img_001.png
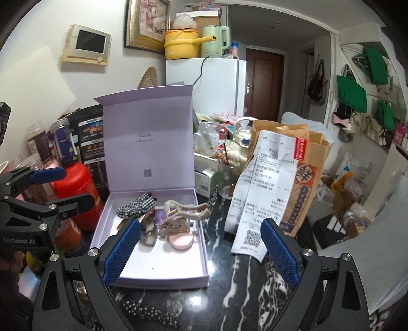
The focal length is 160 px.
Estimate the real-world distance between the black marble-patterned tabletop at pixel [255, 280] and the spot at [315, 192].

About 19.7cm.

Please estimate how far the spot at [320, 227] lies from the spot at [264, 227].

About 136.2cm.

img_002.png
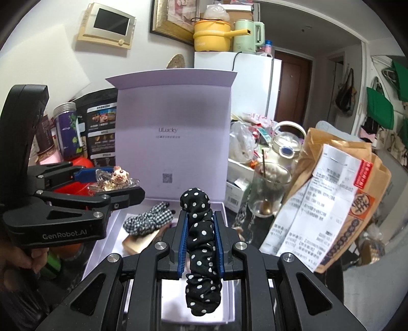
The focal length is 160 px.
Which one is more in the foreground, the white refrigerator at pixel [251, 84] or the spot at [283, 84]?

The white refrigerator at pixel [251, 84].

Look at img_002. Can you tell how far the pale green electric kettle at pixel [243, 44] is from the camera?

About 63.9cm.

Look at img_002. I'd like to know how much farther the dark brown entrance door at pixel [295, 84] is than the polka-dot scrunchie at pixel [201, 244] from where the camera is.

About 250.1cm.

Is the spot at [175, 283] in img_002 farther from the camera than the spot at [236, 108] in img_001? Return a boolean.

False

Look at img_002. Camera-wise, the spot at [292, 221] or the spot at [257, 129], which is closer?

The spot at [292, 221].

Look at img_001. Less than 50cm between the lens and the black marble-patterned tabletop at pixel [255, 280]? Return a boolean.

True

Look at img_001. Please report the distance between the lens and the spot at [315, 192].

About 22.5cm.

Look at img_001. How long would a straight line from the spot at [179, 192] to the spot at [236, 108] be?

About 74.6cm.

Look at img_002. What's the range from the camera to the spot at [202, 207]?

About 11.3cm.

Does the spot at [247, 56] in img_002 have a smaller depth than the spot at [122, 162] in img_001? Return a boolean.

False

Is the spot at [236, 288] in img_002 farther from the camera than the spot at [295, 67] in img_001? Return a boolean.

False

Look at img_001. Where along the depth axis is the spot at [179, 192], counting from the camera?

About 38.1cm.

